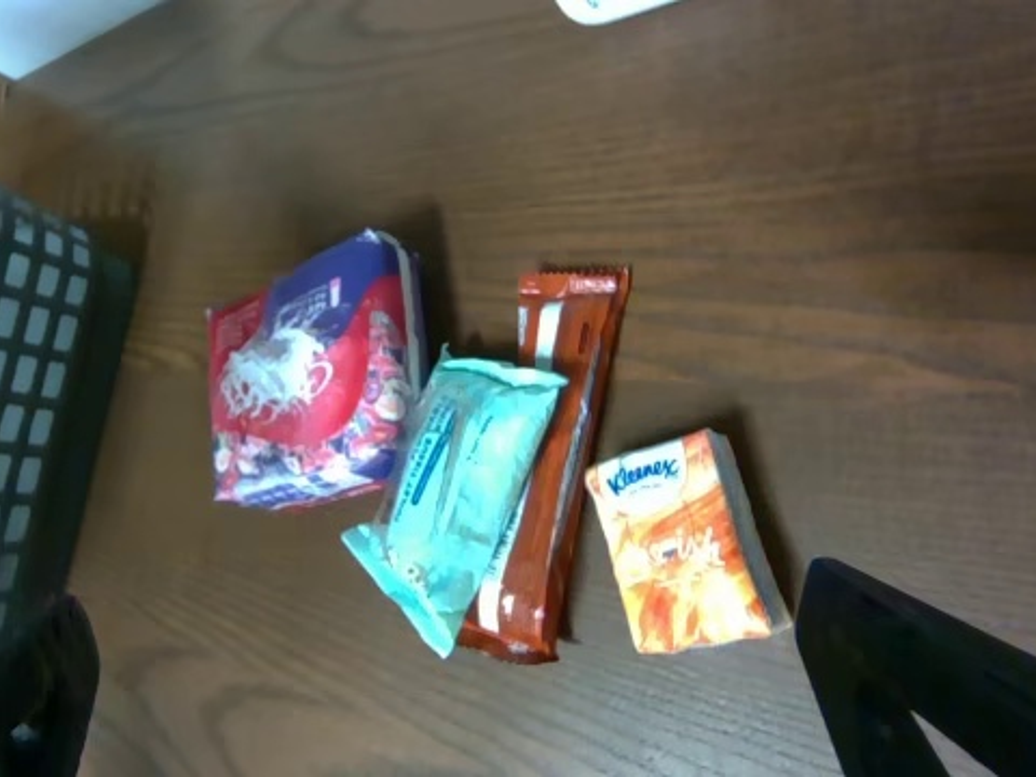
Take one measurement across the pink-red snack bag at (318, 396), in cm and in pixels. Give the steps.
Actual size ≈ 12.5 cm
Endpoints: (309, 259), (326, 498)
Apparent size = √((326 − 309)² + (498 − 259)²) = 240 px
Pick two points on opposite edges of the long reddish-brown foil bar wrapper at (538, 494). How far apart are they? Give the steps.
Actual size ≈ 17.2 cm
Endpoints: (510, 658), (577, 273)
Apparent size = √((577 − 510)² + (658 − 273)²) = 391 px
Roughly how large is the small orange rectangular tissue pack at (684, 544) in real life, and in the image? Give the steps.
Actual size ≈ 7.2 cm
Endpoints: (654, 447), (716, 643)
Apparent size = √((716 − 654)² + (643 − 447)²) = 206 px
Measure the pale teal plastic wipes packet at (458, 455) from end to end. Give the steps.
Actual size ≈ 11.6 cm
Endpoints: (393, 601), (501, 363)
Apparent size = √((501 − 393)² + (601 − 363)²) = 261 px
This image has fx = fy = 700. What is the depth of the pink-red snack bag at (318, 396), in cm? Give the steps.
Distance from the camera = focal length × actual size / apparent size = 700 × 12.5 / 240 = 36.5 cm
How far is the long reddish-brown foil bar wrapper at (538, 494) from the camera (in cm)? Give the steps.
Distance from the camera = focal length × actual size / apparent size = 700 × 17.2 / 391 = 30.8 cm
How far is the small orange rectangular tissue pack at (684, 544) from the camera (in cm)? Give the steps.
Distance from the camera = focal length × actual size / apparent size = 700 × 7.2 / 206 = 24.5 cm
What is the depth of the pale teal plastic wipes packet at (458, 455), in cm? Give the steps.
Distance from the camera = focal length × actual size / apparent size = 700 × 11.6 / 261 = 31.1 cm
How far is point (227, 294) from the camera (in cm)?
49.9
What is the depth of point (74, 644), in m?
0.090
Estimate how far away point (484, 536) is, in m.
0.298
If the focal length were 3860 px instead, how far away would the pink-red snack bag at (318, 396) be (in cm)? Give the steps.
Distance from the camera = focal length × actual size / apparent size = 3860 × 12.5 / 240 = 201.0 cm
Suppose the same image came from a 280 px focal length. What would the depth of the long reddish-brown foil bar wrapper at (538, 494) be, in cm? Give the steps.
Distance from the camera = focal length × actual size / apparent size = 280 × 17.2 / 391 = 12.3 cm
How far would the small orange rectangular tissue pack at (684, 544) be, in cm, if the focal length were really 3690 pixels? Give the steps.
Distance from the camera = focal length × actual size / apparent size = 3690 × 7.2 / 206 = 129.0 cm
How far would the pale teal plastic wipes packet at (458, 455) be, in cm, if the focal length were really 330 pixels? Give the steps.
Distance from the camera = focal length × actual size / apparent size = 330 × 11.6 / 261 = 14.7 cm
